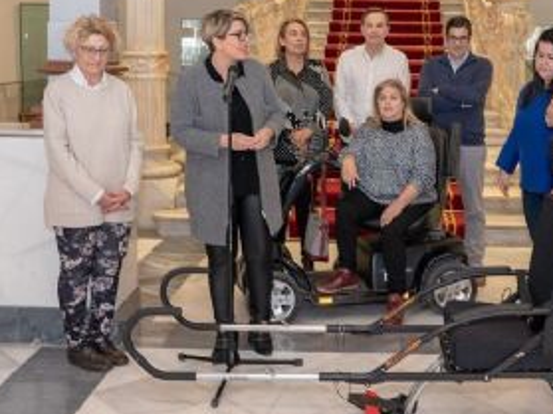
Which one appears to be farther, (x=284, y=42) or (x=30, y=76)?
(x=30, y=76)

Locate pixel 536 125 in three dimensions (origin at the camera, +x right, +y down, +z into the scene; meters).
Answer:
(1.41, -0.44, 5.26)

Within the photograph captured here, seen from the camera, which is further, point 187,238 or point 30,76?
point 30,76

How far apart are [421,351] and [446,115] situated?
1.64 m

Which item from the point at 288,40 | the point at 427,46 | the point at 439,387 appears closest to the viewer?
the point at 439,387

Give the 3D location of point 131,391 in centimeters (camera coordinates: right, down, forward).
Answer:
(-68, 87, 484)

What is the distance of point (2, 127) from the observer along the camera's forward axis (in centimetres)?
565

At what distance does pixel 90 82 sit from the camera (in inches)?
194

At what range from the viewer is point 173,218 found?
8442 millimetres

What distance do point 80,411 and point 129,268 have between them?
1.48 meters

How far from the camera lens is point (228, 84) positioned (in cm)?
451

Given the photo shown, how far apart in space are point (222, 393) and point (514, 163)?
207 centimetres

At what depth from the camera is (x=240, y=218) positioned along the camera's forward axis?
494 cm

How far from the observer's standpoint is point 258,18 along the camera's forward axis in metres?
10.4

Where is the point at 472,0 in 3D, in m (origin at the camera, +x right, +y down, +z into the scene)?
(2.31, -2.43, 11.39)

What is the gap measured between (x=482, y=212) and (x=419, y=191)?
1102 mm

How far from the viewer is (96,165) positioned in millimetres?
4950

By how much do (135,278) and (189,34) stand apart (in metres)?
9.94

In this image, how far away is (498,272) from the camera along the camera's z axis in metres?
4.29

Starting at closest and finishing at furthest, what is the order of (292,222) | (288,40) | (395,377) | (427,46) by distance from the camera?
(395,377), (288,40), (292,222), (427,46)

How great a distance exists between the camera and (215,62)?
4.74 metres

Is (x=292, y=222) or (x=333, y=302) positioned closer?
(x=333, y=302)

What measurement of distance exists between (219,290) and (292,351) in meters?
0.78
